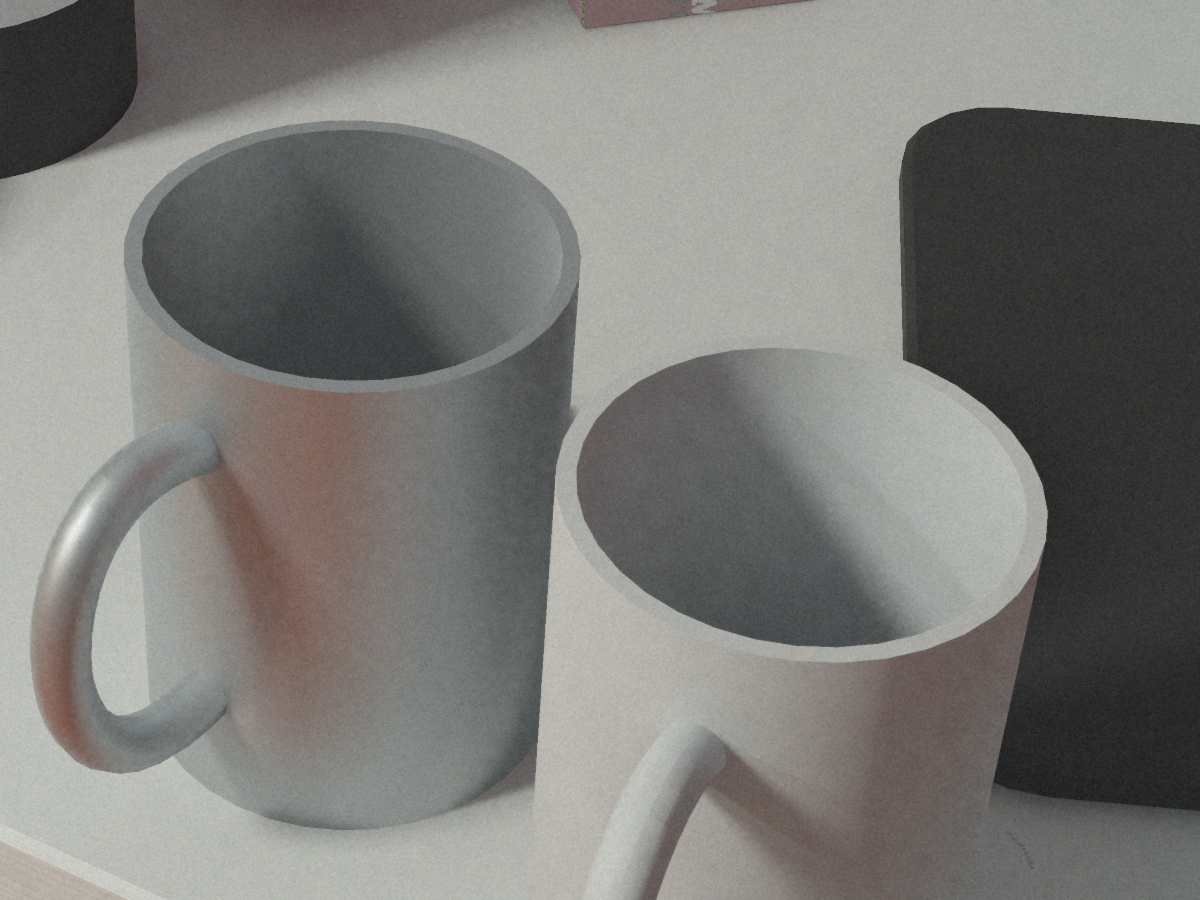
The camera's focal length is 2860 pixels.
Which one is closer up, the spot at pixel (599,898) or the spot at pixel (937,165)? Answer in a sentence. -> Comparing how far the spot at pixel (599,898) and the spot at pixel (937,165) are from the camera, the nearer is the spot at pixel (599,898).
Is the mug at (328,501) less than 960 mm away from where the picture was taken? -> Yes.
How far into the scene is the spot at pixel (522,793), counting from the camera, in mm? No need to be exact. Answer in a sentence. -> From the lens, the spot at pixel (522,793) is about 524 mm away.
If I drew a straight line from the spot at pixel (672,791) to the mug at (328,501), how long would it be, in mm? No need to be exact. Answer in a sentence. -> Taking depth into account, the spot at pixel (672,791) and the mug at (328,501) are 95 mm apart.
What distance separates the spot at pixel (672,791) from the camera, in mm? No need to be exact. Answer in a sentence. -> The estimated depth of the spot at pixel (672,791) from the camera is 396 mm.
